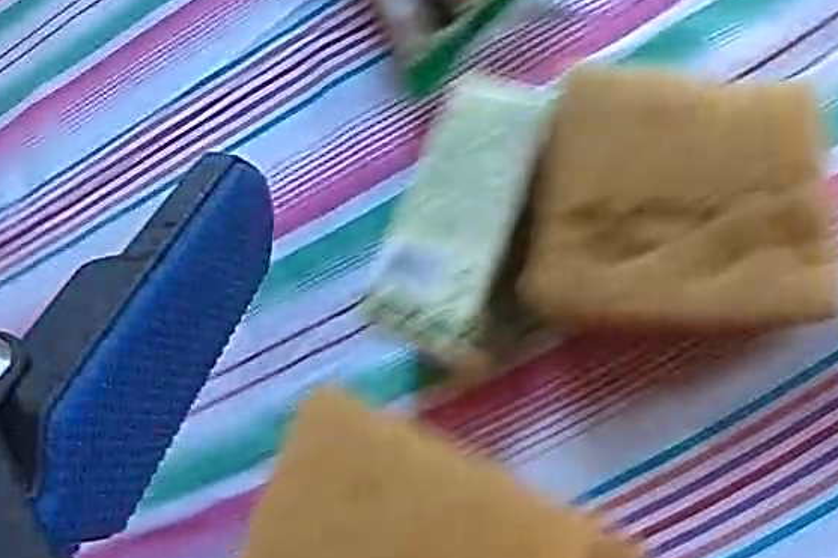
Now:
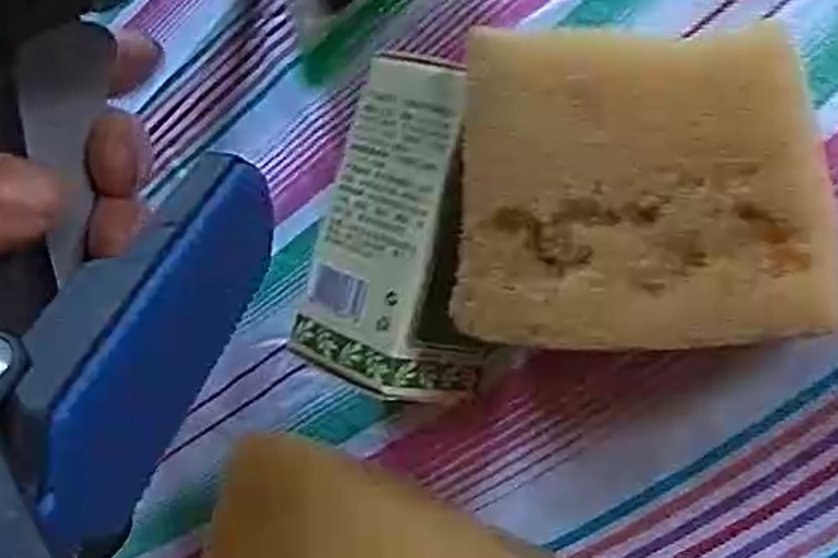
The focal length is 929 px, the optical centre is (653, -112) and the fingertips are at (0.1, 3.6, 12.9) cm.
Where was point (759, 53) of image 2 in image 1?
[790, 103]
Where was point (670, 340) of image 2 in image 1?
[704, 320]
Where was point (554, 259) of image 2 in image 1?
[619, 247]
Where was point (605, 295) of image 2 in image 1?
[659, 279]
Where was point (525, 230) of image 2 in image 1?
[598, 223]
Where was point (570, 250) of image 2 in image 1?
[635, 241]
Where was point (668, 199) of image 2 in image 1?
[722, 205]
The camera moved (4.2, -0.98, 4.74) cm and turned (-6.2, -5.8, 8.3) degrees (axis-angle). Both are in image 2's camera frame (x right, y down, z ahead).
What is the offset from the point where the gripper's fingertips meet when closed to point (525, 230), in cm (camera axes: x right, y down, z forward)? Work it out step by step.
Same point in image 1: (598, 223)
Lens distortion: significant, but it mostly cancels in the depth
Without the rotation = (598, 223) rotated by (6.2, 5.8, -8.3) degrees = (732, 111)
Shift in x = 732 - 525 = 207 px
Pixels from centre = 732 - 653 = 79 px
Depth = (focal length * move right - pixels from centre * move ahead) / shift = (929 * 4.2 - 79 * 4.74) / 207 = (3901.8 - 374.46) / 207 = 3527.34 / 207 = 17.0 cm
Right of the camera ~ -2.5 cm
Down from the camera ~ 6.7 cm
From the fingertips = (right, down, depth) - fingertips = (-2.5, 6.7, 17.0) - (0.1, 3.6, 12.9) = (-2.6, 3.1, 4.1) cm
Between the fingers? no
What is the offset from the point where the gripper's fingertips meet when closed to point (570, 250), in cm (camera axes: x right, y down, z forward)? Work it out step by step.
Same point in image 1: (635, 241)
Lens distortion: significant, but it mostly cancels in the depth
Without the rotation = (635, 241) rotated by (6.2, 5.8, -8.3) degrees = (771, 124)
Shift in x = 771 - 570 = 201 px
Pixels from centre = 771 - 653 = 118 px
Depth = (focal length * move right - pixels from centre * move ahead) / shift = (929 * 4.2 - 118 * 4.74) / 201 = (3901.8 - 559.32) / 201 = 3342.48 / 201 = 16.6 cm
Right of the camera ~ -1.6 cm
Down from the camera ~ 6.9 cm
From the fingertips = (right, down, depth) - fingertips = (-1.6, 6.9, 16.6) - (0.1, 3.6, 12.9) = (-1.7, 3.3, 3.7) cm
Between the fingers? no
